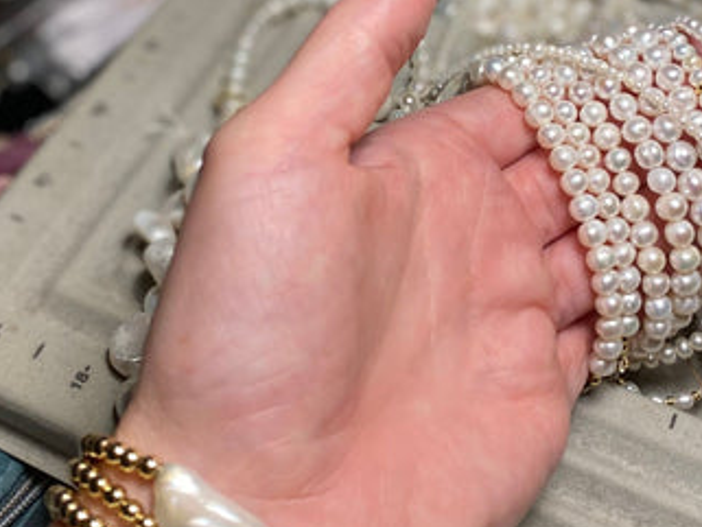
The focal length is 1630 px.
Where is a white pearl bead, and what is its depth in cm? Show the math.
Position in the image: (130, 344)
Endpoints: (121, 375), (138, 313)
Span in the image = sqrt((138 - 121)**2 + (375 - 313)**2) = 64 px
True span ~ 1.4 cm
Distance = focal length * true span / span in the image = 1630 * 1.4 / 64 = 35.7 cm
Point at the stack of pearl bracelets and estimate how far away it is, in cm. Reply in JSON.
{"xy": [659, 156], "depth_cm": 35.3}
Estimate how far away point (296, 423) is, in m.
0.316
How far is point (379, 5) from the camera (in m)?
0.329
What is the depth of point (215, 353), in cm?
31.0
